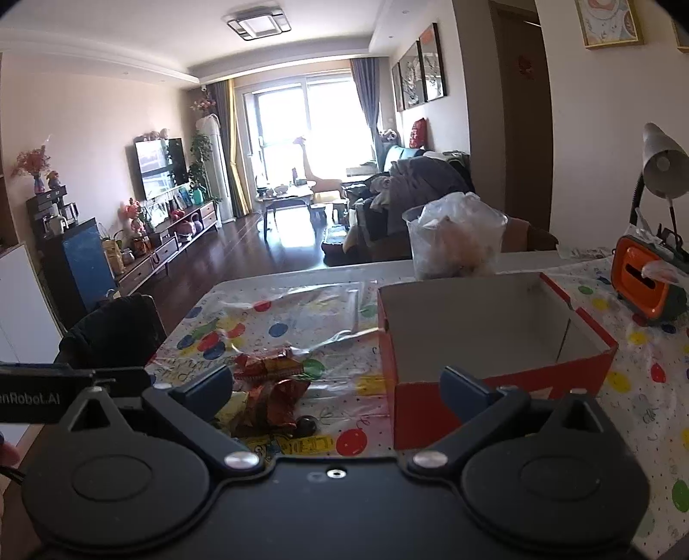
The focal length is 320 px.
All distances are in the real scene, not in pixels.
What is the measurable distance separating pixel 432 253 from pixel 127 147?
11.875 ft

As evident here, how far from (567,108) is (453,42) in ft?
4.583

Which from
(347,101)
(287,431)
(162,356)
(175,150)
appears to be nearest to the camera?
(287,431)

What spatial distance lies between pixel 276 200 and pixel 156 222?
1.465m

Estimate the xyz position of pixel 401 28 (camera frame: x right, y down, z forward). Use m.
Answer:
(0.708, -2.966, 2.623)

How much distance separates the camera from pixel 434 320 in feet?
1.619

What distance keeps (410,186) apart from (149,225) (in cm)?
270.3

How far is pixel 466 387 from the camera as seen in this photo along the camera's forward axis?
0.325ft

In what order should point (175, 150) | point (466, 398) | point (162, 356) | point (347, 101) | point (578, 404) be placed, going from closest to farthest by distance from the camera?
point (578, 404), point (466, 398), point (162, 356), point (175, 150), point (347, 101)

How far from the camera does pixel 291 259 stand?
3183 millimetres

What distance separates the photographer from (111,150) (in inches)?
96.81

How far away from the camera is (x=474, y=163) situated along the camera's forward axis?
203.9cm

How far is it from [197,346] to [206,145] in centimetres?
455.6

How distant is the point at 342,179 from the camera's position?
15.039ft

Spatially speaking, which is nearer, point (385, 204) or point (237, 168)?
point (385, 204)

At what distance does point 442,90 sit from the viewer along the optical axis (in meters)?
2.190

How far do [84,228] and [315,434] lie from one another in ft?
7.904

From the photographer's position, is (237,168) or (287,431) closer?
(287,431)

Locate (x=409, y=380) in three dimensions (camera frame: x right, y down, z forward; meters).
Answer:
(0.101, 0.121, 0.434)

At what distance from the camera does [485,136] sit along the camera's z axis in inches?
76.19

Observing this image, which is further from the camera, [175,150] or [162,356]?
[175,150]

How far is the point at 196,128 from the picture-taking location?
417.0 centimetres

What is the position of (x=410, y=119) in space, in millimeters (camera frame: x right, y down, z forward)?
(894, -2154, 3481)
